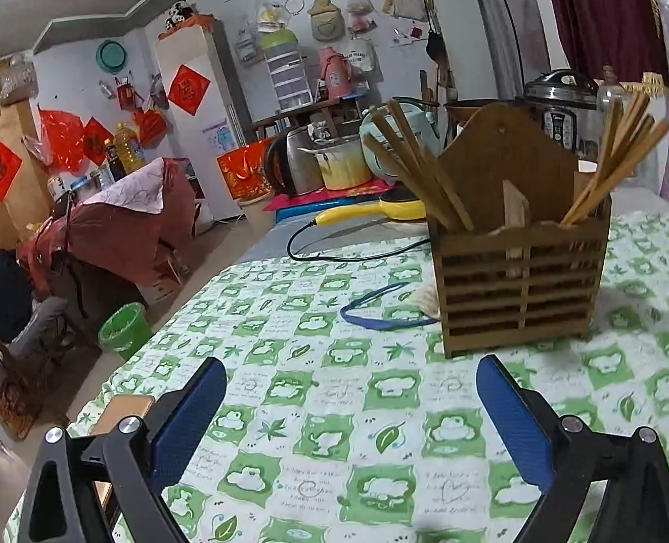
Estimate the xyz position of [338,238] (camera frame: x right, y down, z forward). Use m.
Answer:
(0.007, -0.063, 0.587)

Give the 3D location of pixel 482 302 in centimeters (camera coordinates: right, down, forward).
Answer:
(11.3, 2.4, 21.9)

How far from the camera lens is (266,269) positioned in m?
0.554

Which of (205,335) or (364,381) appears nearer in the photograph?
(364,381)

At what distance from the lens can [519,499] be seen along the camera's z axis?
0.122 metres

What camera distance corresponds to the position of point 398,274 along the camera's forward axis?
0.397 metres

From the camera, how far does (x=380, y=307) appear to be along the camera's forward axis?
13.40 inches

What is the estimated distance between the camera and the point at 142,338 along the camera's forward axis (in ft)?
3.713

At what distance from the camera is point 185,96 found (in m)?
1.939

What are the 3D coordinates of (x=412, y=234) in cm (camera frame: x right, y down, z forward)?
(13.4, -6.4, 52.1)

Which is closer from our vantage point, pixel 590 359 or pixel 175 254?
pixel 590 359

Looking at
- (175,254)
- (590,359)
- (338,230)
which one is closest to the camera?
(590,359)

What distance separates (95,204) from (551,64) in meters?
2.039

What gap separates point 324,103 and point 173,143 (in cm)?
159.3

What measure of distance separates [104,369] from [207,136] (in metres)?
1.806

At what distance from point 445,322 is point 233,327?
0.875 feet

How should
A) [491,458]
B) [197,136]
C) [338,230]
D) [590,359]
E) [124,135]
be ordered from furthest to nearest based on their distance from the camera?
[197,136]
[124,135]
[338,230]
[590,359]
[491,458]

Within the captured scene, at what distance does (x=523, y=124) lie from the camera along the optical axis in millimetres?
194

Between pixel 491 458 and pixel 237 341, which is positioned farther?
pixel 237 341

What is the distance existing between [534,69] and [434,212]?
2.317 metres

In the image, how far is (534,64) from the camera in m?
1.477

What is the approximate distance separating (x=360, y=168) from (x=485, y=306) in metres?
0.736

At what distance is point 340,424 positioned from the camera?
21.8 cm
